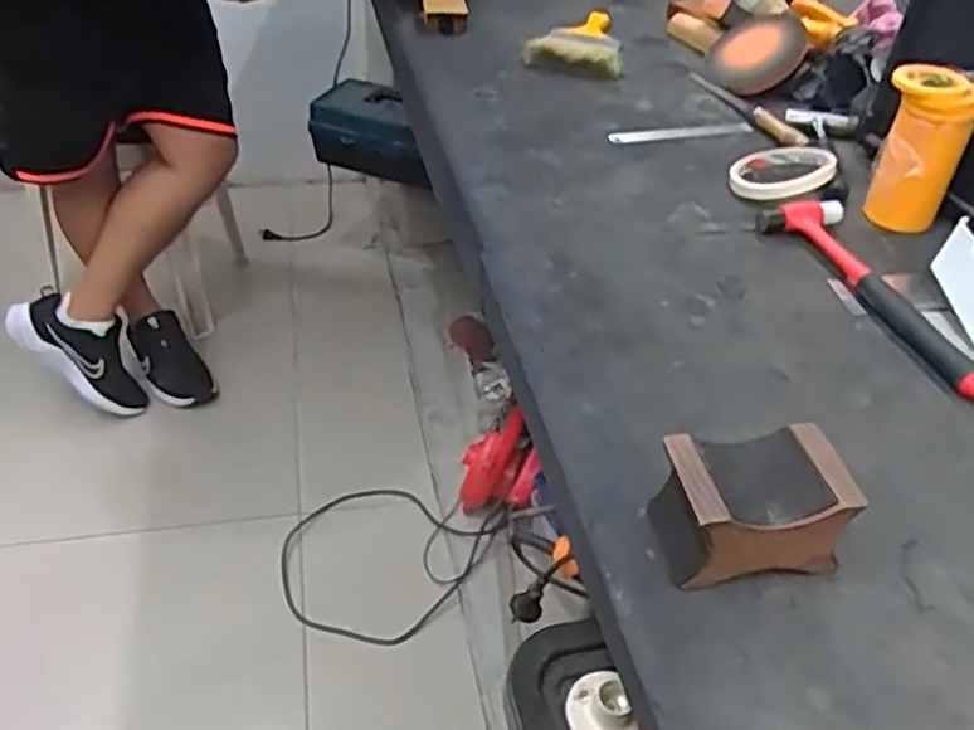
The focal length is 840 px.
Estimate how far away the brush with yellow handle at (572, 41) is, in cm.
108.0
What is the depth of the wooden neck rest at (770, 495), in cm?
47.0
